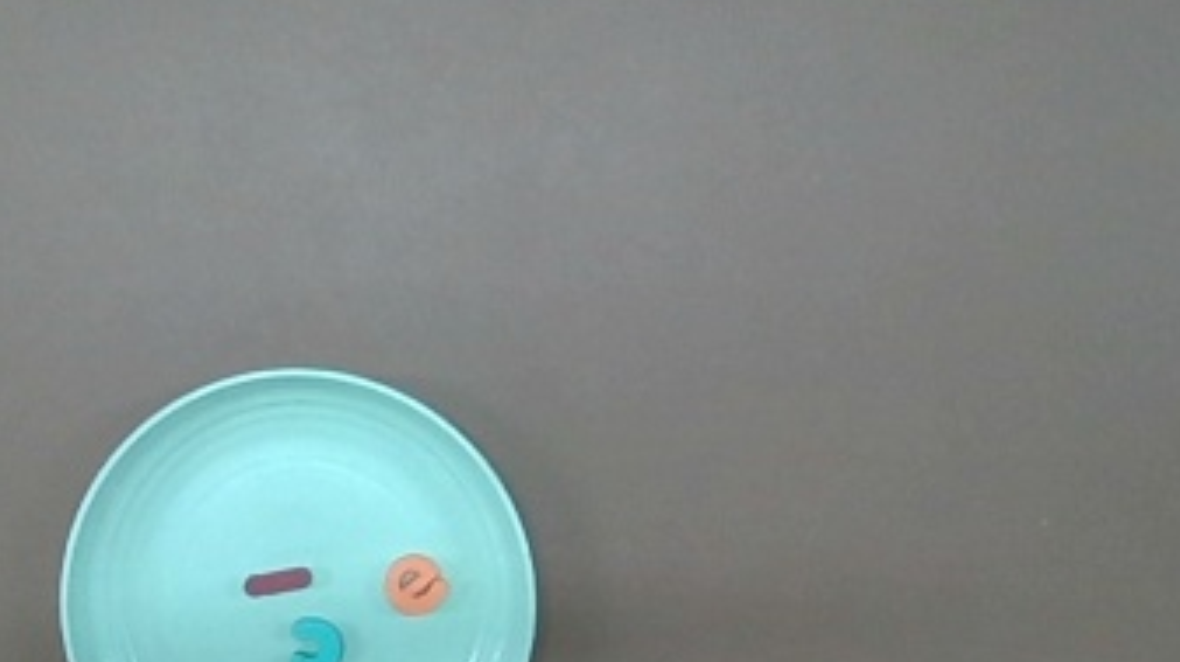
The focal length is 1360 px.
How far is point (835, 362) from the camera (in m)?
0.579
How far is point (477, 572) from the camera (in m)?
0.575
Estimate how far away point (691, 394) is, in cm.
58.0
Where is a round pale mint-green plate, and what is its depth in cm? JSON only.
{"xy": [327, 474], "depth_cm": 57.6}
